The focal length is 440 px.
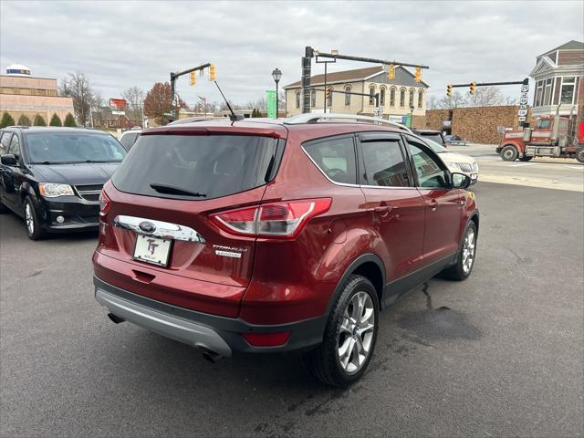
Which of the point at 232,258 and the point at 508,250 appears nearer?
the point at 232,258

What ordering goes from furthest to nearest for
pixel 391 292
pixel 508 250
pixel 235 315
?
pixel 508 250 → pixel 391 292 → pixel 235 315

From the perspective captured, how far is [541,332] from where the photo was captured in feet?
13.1

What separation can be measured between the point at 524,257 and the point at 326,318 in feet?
16.3

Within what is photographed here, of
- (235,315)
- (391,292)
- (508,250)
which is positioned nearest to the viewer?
(235,315)

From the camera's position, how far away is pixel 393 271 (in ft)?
11.4

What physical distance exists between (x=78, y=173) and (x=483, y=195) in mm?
10861

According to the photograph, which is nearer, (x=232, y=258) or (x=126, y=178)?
(x=232, y=258)

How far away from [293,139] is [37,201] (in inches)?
214

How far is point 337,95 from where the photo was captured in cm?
6738

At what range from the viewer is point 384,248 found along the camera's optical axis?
327 cm

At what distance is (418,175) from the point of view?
158 inches

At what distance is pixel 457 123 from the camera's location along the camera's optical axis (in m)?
62.2

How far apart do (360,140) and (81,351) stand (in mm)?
2740

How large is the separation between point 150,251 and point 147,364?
1.06 metres

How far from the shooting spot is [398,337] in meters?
3.84

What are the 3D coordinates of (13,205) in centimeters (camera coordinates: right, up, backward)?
(-496, 24, -788)

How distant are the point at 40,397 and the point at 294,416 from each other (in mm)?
1676

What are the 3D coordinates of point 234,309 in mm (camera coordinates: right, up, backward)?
(-317, -504, -2463)

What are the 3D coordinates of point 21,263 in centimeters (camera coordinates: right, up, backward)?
(-358, -58, -586)

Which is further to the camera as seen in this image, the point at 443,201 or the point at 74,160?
the point at 74,160

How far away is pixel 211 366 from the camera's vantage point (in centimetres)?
334

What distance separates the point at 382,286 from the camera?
3.35 metres
